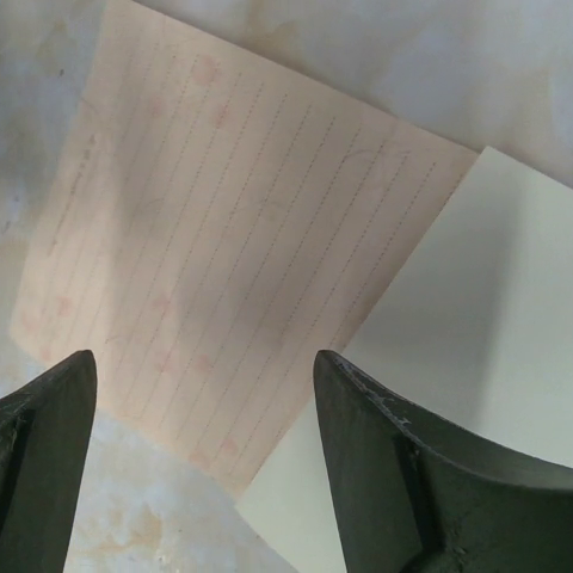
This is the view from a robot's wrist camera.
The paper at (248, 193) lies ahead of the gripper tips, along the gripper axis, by 5.4 cm.
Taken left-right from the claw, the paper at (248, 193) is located 1.4 cm right.
